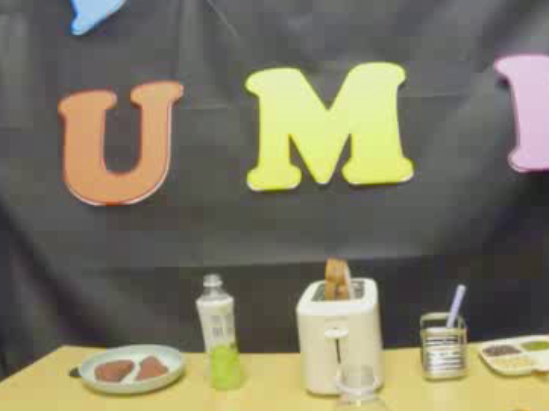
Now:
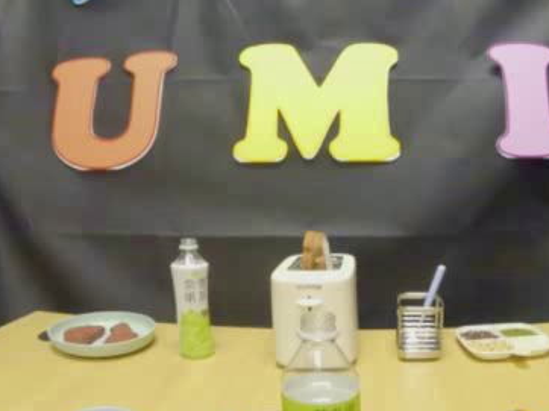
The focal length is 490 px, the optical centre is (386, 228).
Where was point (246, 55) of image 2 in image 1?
[252, 81]
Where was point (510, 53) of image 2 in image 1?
[516, 66]
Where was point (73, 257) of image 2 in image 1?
[95, 292]
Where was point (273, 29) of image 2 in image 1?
[278, 52]
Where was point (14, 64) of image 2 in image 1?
[18, 100]
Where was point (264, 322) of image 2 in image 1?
[291, 349]
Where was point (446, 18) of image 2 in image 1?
[450, 33]
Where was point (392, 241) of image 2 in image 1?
[410, 261]
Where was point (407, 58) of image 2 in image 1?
[414, 75]
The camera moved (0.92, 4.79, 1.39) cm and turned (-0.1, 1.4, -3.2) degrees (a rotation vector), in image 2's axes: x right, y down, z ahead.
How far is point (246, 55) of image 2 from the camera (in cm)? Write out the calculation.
Same point in image 1: (252, 81)
Lens distortion: too large to triangulate
Estimated depth ≈ 98.5 cm
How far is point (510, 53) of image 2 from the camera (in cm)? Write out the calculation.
Same point in image 1: (516, 66)
Lens distortion: too large to triangulate
Estimated depth ≈ 101.1 cm
